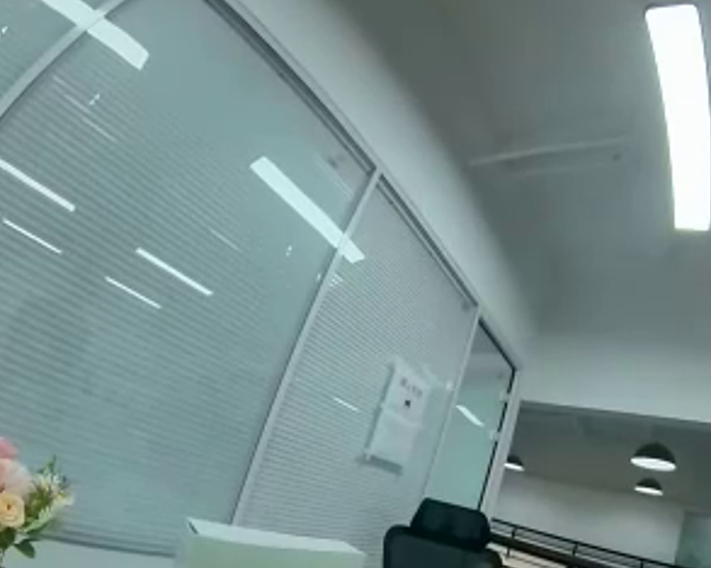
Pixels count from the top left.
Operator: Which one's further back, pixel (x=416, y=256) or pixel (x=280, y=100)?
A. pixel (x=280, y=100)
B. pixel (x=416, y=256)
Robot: B. pixel (x=416, y=256)
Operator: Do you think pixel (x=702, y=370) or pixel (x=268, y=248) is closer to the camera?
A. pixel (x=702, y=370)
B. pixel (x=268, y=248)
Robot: B. pixel (x=268, y=248)
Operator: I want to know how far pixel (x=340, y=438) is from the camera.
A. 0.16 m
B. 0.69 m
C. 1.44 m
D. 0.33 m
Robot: C. 1.44 m
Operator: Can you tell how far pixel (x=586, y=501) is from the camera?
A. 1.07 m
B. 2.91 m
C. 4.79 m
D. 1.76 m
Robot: C. 4.79 m
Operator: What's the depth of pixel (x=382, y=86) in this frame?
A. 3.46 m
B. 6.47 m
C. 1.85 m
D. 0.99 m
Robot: C. 1.85 m
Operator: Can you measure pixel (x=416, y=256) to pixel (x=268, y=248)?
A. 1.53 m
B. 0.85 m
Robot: B. 0.85 m
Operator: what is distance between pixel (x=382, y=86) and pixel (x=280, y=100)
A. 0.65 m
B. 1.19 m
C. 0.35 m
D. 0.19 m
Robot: A. 0.65 m
